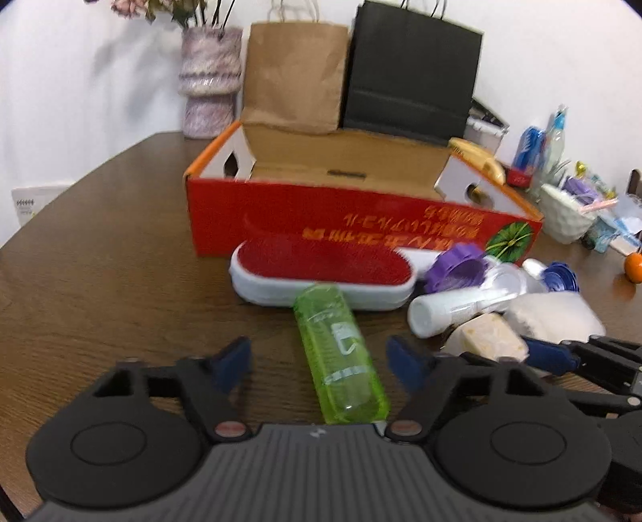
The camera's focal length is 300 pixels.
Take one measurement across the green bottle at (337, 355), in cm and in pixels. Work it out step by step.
True span ~ 3.0 cm
Edges: (310, 366), (365, 346)
Span in pixels = sqrt((365 - 310)**2 + (366 - 346)**2) = 59 px
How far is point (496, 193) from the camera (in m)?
0.317
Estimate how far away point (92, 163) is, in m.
0.652
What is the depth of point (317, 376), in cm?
14.3
